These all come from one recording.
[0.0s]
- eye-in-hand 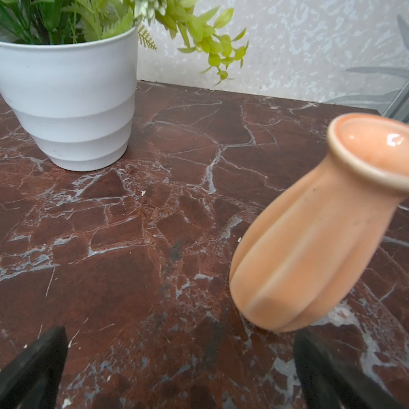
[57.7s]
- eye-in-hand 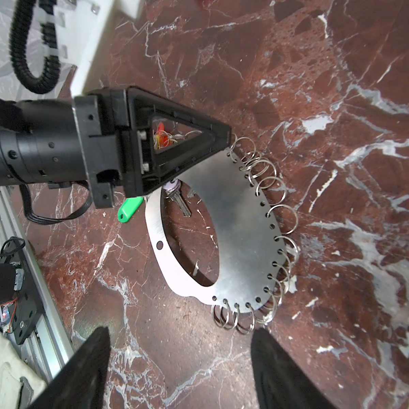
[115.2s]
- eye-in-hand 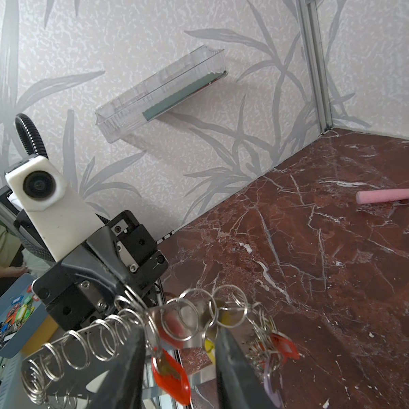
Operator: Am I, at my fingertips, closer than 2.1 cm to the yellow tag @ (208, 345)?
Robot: nope
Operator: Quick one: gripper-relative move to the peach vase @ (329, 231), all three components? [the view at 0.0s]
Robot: I'd say 6.2 cm to the right, 3.8 cm up and 1.5 cm forward.
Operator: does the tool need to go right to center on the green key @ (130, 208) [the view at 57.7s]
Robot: nope
